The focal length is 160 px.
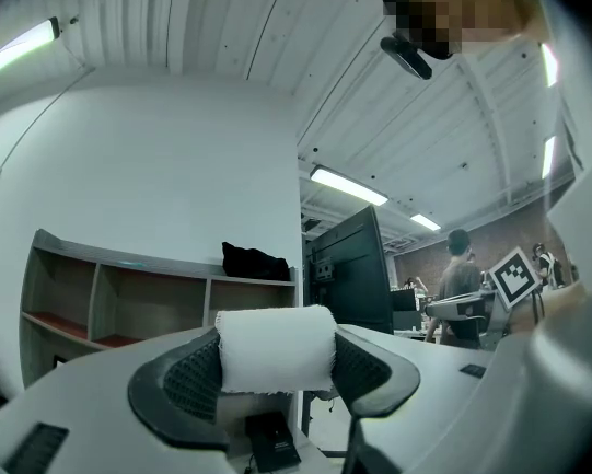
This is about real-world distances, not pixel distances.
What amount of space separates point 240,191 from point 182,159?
309 mm

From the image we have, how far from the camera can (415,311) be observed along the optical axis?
182.2 centimetres

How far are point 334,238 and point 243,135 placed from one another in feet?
2.775

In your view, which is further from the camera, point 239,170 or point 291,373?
point 239,170

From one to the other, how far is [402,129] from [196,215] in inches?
88.31

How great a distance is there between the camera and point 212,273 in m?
0.498

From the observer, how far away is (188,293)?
17.82 inches

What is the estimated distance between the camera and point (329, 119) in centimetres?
154.0

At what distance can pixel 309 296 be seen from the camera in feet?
3.563

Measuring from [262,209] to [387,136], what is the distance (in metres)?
1.921

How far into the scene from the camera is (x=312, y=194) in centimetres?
266.3

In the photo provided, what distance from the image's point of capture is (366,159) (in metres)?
2.048

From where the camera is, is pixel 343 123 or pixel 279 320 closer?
pixel 279 320

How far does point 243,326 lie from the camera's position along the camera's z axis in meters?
0.091

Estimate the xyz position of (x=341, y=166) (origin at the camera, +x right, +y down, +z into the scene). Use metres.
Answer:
(0.647, -0.972, 2.187)

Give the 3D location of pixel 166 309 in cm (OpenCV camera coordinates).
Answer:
(-40.5, 22.9, 40.2)

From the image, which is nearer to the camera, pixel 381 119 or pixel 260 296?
pixel 260 296

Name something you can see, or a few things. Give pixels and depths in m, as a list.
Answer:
- small white roll [275,348]: 0.088 m
